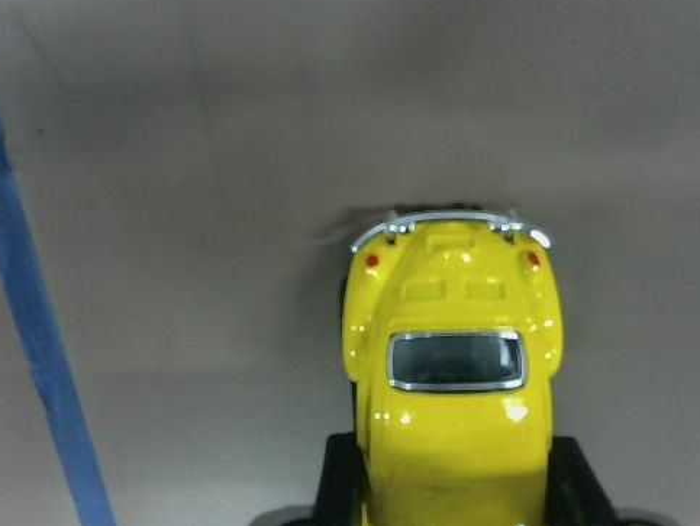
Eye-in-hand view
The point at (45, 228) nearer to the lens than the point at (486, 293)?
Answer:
no
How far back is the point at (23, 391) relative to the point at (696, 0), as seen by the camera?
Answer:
Around 5.7 cm deeper.
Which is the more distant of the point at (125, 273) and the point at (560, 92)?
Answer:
Looks like the point at (125, 273).
